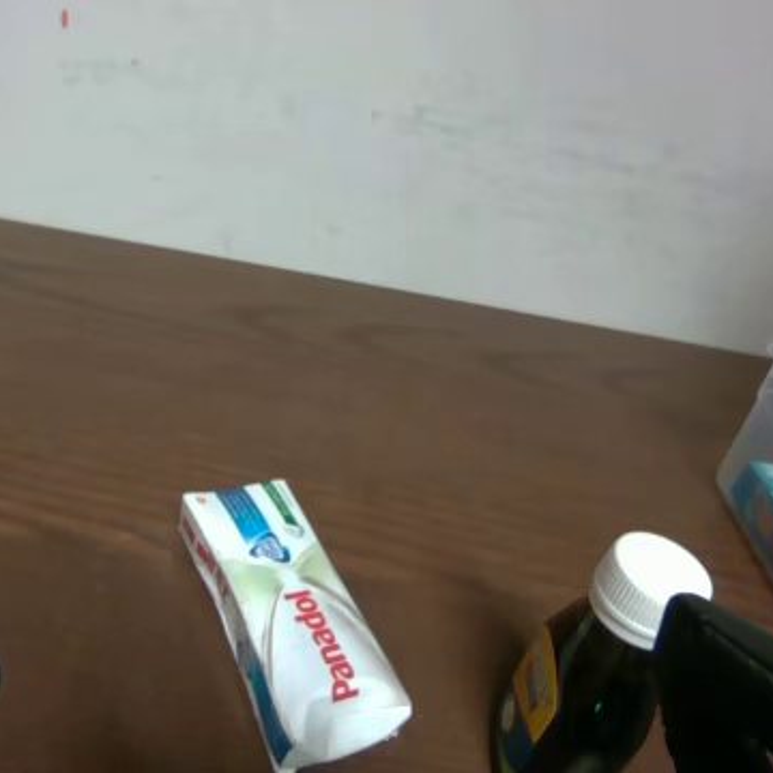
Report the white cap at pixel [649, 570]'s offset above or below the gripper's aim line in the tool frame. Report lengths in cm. 6.7 cm down
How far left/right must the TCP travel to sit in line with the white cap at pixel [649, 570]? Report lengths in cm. 10.1 cm to the right
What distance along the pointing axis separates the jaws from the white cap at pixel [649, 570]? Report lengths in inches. 3.6 in
